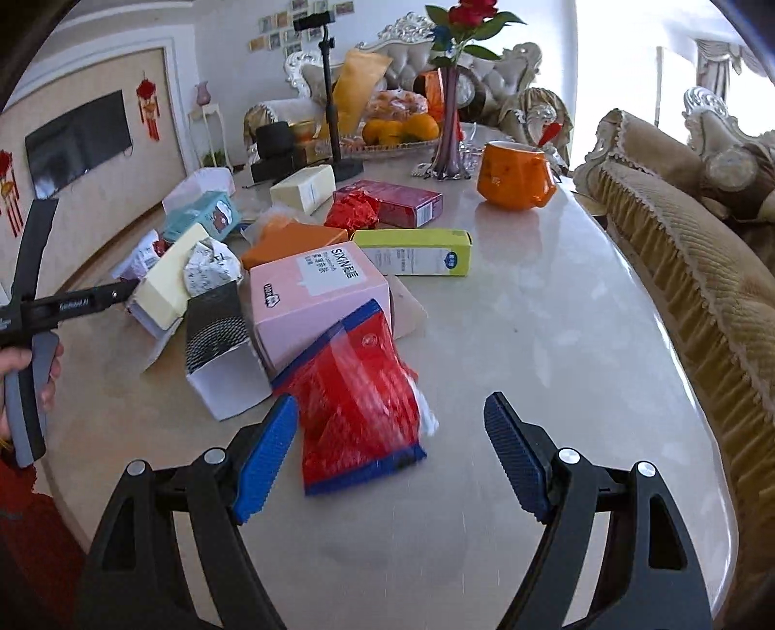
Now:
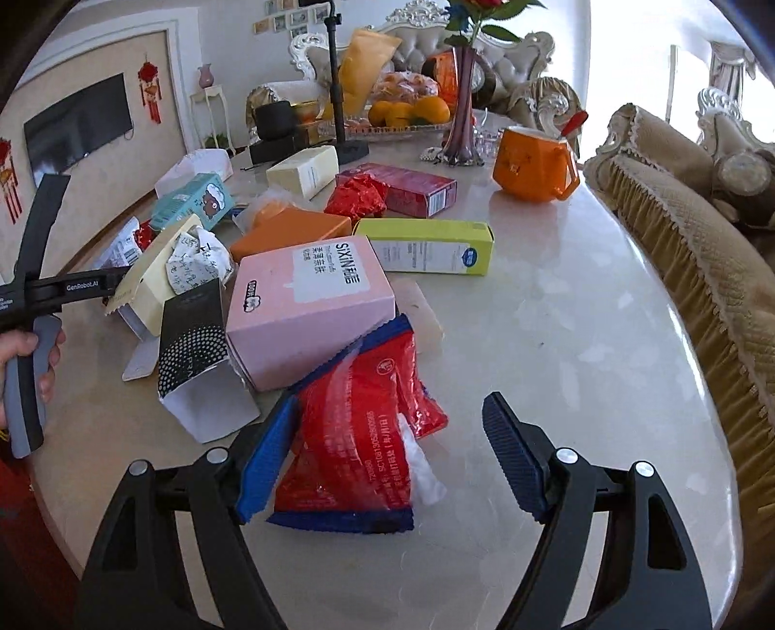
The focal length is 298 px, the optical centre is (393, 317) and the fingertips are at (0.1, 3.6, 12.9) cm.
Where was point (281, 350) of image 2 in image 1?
[301, 333]
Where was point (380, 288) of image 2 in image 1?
[376, 279]
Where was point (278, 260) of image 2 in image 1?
[286, 266]
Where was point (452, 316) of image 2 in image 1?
[438, 311]
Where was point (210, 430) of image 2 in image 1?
[228, 407]
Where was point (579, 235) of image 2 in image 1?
[558, 237]
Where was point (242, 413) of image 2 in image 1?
[257, 391]
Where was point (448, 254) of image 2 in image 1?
[432, 258]
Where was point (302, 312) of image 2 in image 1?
[316, 302]
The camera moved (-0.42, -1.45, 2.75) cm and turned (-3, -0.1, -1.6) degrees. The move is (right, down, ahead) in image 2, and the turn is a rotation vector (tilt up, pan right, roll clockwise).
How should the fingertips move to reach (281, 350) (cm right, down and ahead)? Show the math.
In image 1: (301, 333)
Lens distortion: small
Without the rotation = (301, 333) rotated by (3, 0.1, 1.6) degrees = (301, 315)
Parallax in y = 315 - 350 = -35 px
Pixels from centre = 315 - 317 = -2 px
Depth = (focal length * move down - pixels from centre * move ahead) / parallax = (298 * (-1.45) - (-2) * 2.75) / (-35) = (-432.1 - (-5.5)) / (-35) = -426.6 / (-35) = 12.2 cm
Right of the camera ≈ -4.8 cm
Down from the camera ≈ 1.4 cm
Offset = (right, down, depth) - fingertips = (-4.8, 1.4, 12.2) - (0.1, 3.6, 12.9) = (-4.9, -2.2, -0.7) cm
Would closing now pinch that exact spot? no
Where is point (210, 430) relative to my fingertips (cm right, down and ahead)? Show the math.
In image 1: (228, 407)
Lens distortion: too large to triangulate
Depth by eye ≈ 11.6 cm
Right of the camera ≈ -8.8 cm
Down from the camera ≈ 5.4 cm
Offset = (right, down, depth) - fingertips = (-8.8, 5.4, 11.6) - (0.1, 3.6, 12.9) = (-8.9, 1.8, -1.3) cm
Would closing now pinch that exact spot? no
